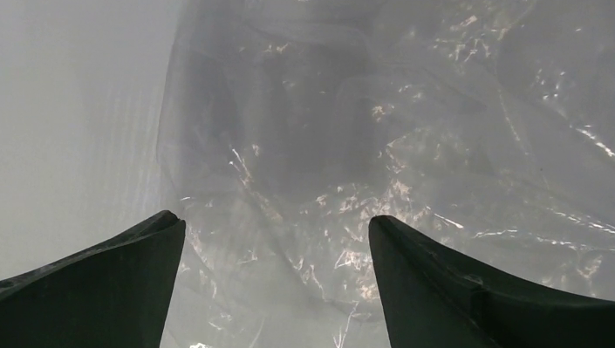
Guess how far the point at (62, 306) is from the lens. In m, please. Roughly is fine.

0.07 metres

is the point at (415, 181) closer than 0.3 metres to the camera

Yep

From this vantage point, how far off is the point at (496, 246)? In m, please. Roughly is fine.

0.19 metres

